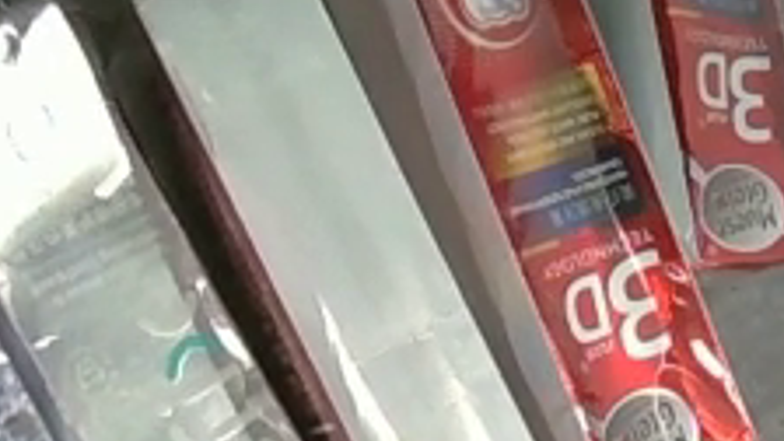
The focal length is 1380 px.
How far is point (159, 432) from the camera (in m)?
0.292
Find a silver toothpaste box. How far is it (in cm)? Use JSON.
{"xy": [390, 351], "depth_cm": 30.4}
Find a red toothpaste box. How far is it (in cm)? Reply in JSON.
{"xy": [530, 82], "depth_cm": 36.8}
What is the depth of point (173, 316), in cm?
29.9
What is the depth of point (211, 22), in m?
0.297
